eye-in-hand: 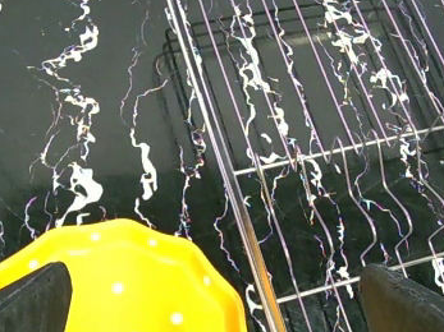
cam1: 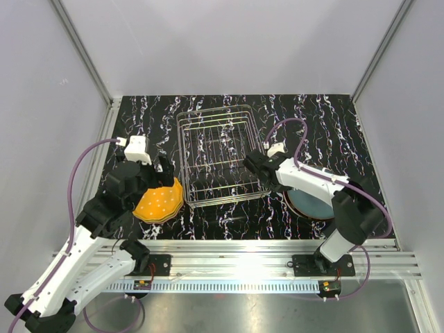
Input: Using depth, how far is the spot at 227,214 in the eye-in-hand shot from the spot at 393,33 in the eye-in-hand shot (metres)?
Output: ~0.266m
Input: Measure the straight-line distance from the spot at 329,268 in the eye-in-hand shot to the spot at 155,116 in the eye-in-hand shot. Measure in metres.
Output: Straight line: 0.201m.
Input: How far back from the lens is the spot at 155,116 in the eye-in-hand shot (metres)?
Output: Maybe 0.451m.
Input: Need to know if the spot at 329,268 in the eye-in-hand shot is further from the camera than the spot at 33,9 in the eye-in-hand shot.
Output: no
